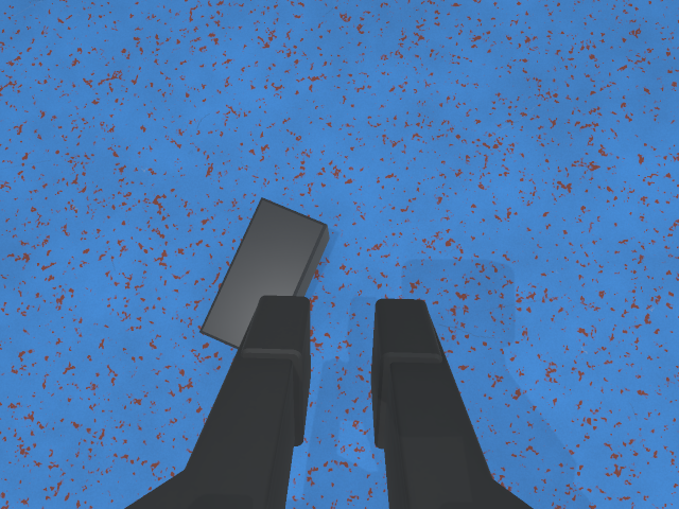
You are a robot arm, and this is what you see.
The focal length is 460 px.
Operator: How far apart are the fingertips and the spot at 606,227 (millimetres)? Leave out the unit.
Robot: 185
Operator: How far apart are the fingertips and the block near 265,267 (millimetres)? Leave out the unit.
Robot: 99
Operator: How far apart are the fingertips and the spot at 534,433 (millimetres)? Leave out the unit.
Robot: 159
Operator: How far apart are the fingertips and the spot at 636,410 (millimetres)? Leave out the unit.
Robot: 187
